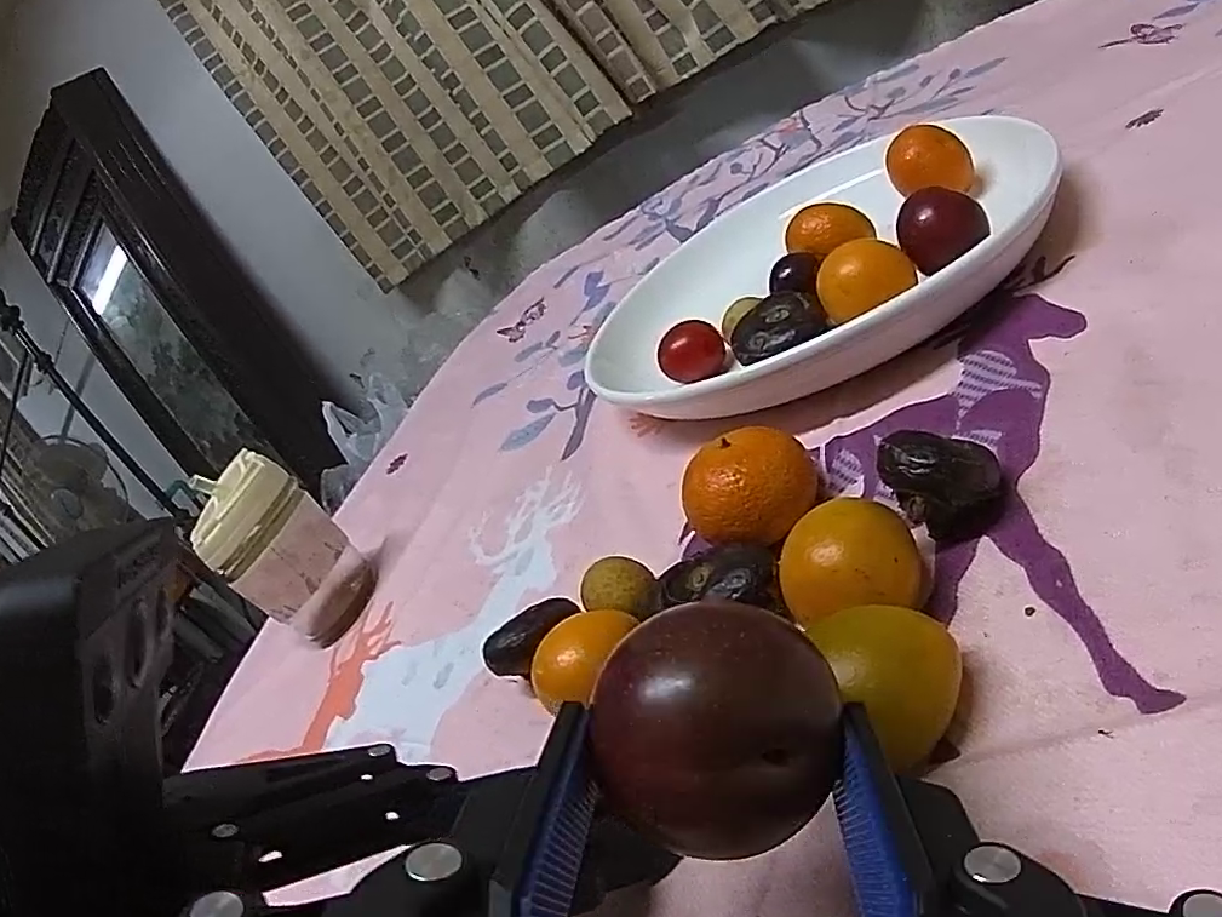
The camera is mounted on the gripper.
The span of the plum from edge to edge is 4.0 centimetres.
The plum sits 10.3 centimetres from the camera.
